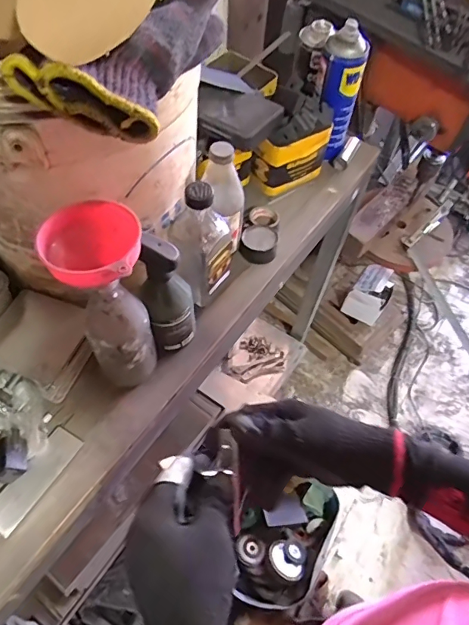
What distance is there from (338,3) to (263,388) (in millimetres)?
928

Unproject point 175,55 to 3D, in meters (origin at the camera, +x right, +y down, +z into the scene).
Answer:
(-0.042, -0.185, 0.338)

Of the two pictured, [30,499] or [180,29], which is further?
[30,499]

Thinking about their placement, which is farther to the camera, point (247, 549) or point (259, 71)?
point (247, 549)

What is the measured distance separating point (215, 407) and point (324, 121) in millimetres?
530

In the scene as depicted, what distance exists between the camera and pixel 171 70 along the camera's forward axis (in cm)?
33.8

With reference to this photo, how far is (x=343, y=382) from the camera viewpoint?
1.78 m

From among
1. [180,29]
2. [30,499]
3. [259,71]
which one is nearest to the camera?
[180,29]

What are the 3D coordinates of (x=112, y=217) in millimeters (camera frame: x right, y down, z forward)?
(-107, -84, 413)

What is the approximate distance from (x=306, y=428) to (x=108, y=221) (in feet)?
0.85

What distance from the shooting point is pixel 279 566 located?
1223mm

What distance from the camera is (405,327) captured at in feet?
6.10

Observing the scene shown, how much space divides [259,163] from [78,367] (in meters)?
0.41

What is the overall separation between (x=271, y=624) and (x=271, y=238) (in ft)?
3.85

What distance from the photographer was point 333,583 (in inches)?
54.19

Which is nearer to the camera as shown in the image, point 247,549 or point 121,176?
point 121,176

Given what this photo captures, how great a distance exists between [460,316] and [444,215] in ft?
2.43

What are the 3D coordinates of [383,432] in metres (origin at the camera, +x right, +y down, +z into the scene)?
(0.143, 0.115, 0.447)

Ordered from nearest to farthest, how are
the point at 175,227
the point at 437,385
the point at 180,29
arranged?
the point at 180,29
the point at 175,227
the point at 437,385

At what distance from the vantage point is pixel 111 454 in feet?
1.66

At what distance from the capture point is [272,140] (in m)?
0.68

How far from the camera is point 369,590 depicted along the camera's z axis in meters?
1.38

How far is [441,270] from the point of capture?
2.06m
